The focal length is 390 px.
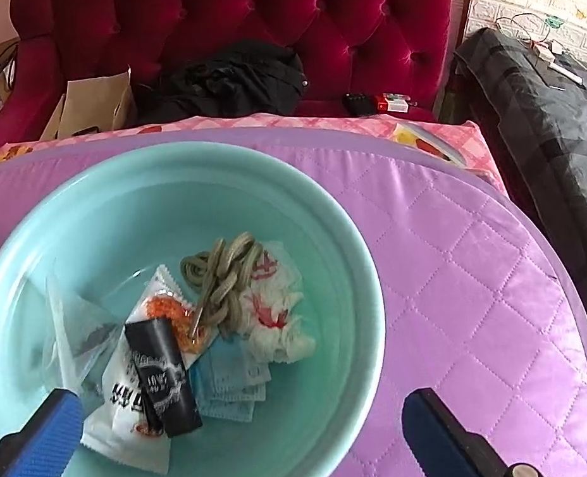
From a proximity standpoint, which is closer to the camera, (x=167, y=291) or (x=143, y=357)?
(x=143, y=357)

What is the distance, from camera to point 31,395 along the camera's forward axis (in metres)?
0.210

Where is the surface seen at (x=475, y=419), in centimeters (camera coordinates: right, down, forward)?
(14.2, 13.0, 24.7)

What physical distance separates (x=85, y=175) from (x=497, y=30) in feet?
4.239

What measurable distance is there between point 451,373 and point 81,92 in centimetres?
108.5

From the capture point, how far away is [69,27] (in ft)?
2.750

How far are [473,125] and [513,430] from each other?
1.269ft

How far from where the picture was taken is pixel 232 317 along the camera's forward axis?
245 millimetres

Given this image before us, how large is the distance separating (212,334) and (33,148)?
43.8 centimetres

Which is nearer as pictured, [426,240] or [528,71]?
[426,240]

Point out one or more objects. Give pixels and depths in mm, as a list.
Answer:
- blue face mask (231, 385): 251 mm
- quilted purple cover (474, 297): 304 mm
- crumpled white-and-red cloth (275, 315): 252 mm
- red tufted sofa (253, 6): 884 mm
- teal basin (335, 246): 238 mm

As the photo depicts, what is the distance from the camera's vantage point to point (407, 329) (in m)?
0.291

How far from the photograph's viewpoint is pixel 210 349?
0.265 metres

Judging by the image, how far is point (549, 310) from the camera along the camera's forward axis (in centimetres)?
29.3

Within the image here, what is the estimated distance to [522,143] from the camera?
2.848 feet

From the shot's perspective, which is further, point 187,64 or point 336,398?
point 187,64

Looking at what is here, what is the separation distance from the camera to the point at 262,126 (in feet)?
1.430

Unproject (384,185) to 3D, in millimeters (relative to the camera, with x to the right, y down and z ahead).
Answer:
(91, -53, 376)
